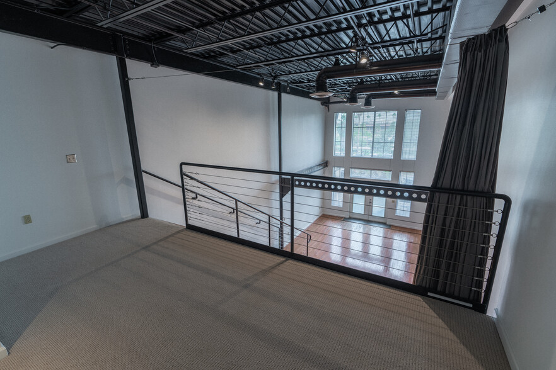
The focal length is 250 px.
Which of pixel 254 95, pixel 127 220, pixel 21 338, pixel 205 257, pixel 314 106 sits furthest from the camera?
pixel 314 106

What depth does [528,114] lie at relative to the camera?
1751 millimetres

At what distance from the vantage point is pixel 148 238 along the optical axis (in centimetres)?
321

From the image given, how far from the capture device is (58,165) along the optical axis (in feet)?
10.1

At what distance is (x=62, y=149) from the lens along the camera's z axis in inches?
122

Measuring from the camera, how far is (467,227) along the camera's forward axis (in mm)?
1854

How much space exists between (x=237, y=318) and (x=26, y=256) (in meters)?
2.72

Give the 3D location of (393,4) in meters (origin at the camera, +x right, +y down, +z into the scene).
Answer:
(1.20, -1.88, 2.58)

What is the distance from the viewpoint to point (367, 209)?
1085 cm

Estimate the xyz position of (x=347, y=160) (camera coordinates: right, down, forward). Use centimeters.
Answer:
(311, -111, 1110)

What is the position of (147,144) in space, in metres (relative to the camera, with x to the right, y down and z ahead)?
(-2.15, -0.67, 4.11)

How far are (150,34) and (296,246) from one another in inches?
283

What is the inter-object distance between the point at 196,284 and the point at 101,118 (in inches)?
109

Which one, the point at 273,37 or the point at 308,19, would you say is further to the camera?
the point at 273,37

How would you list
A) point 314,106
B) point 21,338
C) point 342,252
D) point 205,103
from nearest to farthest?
point 21,338 → point 205,103 → point 342,252 → point 314,106

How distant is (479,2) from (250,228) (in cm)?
612

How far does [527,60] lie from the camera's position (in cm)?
189

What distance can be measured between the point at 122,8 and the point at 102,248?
2.91m

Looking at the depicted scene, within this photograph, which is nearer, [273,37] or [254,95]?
[273,37]

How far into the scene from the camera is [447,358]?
1.50 m

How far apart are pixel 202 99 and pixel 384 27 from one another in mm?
3489

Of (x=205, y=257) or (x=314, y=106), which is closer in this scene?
(x=205, y=257)

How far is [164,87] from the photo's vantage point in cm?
429
